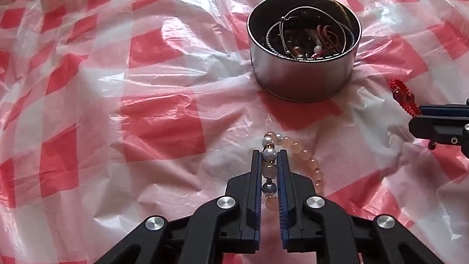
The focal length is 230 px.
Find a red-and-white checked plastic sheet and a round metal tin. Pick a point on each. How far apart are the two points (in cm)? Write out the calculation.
Red-and-white checked plastic sheet: at (118, 80), depth ≈ 16.4 cm
Round metal tin: at (305, 76), depth ≈ 17.2 cm
Difference across the image ≈ 15.3 cm
Depth difference = 17.2 − 16.4 = 0.8 cm
Total distance = √(difference across the image² + depth difference²) = √(15.3² + 0.8²) = 15.3 cm
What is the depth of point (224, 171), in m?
0.142
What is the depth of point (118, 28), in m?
0.232
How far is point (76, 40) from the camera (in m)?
0.227
